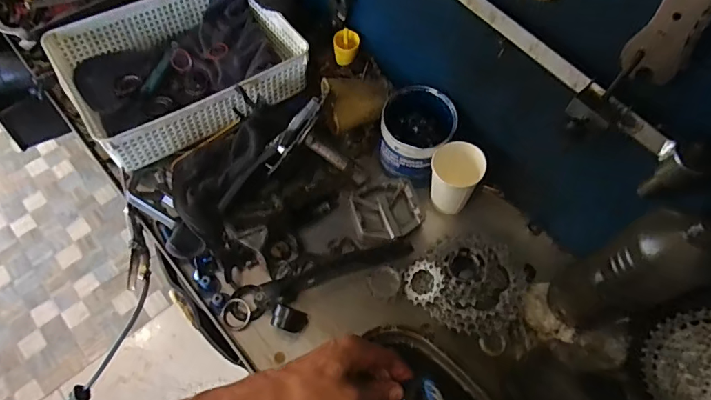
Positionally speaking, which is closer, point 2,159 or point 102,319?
point 102,319

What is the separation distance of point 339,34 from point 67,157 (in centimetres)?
136.8

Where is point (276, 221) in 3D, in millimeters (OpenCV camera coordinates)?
(-108, 29, 621)

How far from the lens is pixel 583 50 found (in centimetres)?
43.6

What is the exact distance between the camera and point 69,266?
1.494m

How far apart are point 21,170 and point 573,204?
1.797 meters

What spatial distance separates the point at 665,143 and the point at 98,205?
1.631 m

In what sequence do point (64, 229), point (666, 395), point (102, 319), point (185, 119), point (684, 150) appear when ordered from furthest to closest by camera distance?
point (64, 229) → point (102, 319) → point (185, 119) → point (666, 395) → point (684, 150)

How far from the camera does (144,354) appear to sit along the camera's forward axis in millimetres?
1353

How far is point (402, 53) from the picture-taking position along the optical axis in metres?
0.689

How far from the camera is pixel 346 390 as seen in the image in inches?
15.90

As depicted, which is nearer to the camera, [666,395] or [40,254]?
[666,395]

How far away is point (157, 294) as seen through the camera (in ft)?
4.625

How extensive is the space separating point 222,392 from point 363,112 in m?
0.415

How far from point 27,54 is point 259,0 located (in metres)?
0.410

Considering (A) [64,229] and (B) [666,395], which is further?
(A) [64,229]

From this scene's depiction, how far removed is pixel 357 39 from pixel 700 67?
0.463 metres

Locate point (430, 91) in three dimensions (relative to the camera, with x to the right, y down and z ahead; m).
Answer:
(0.105, -0.151, 0.633)

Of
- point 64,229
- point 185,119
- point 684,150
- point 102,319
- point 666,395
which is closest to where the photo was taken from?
point 684,150

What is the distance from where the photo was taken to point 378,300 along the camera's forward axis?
593mm

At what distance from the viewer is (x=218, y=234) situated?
602mm

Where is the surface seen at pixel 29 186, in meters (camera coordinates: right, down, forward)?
(-1.116, -0.046, 1.550)

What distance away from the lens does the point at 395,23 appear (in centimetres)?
65.3
